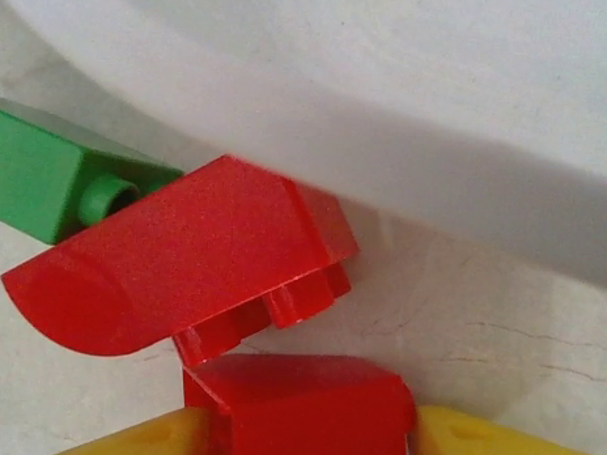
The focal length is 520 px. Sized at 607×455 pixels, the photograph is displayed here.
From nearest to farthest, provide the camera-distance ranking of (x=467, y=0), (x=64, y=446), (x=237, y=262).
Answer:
1. (x=237, y=262)
2. (x=467, y=0)
3. (x=64, y=446)

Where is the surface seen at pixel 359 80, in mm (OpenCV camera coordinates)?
(10, -27, 94)

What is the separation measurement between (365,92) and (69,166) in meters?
0.052

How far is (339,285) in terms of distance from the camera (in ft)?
0.272

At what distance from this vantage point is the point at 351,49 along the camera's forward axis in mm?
93

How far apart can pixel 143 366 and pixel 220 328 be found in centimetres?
4.0

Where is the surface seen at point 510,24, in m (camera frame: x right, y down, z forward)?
(0.035, -0.034, 0.086)

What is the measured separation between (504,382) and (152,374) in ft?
0.226

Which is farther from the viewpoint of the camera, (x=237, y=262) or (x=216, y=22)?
(x=216, y=22)

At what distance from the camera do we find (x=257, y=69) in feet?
0.325

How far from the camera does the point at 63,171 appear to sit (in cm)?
7.4

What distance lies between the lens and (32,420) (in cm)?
11.3

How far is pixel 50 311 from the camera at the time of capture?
75mm

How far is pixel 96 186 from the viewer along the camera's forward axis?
7.6 centimetres

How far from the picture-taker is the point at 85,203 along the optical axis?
7.6cm

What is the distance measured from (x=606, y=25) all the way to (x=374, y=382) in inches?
2.69

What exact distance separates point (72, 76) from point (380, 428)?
9.3cm

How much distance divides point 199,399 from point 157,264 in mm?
36

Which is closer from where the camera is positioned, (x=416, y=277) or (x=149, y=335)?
(x=149, y=335)

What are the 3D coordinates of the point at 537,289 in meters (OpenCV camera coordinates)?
(0.040, 0.011, 0.088)

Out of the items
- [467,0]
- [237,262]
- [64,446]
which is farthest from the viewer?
[64,446]

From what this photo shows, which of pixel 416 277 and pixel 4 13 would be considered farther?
pixel 4 13

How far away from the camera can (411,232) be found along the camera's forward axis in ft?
0.305
